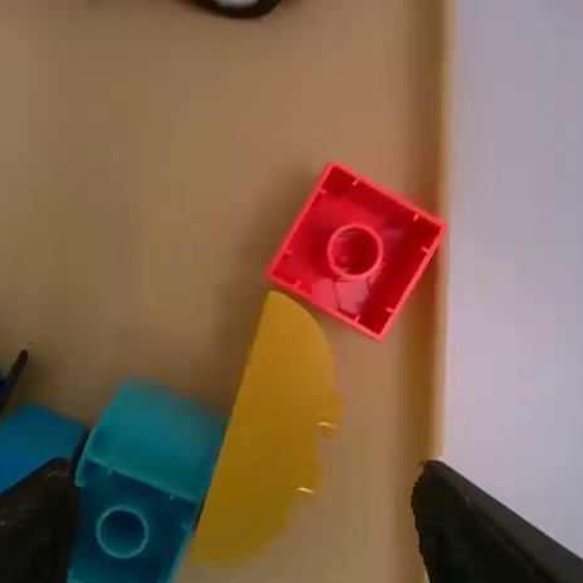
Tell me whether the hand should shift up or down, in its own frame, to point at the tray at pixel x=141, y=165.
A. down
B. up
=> B.
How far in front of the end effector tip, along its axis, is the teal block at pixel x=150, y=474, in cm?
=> 2.0 centimetres.
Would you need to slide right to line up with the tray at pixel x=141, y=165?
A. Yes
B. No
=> B.
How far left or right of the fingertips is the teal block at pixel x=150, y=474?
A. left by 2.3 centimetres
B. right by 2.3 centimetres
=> A.
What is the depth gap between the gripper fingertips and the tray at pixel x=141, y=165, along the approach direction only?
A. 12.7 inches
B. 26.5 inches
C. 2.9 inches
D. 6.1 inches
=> C.
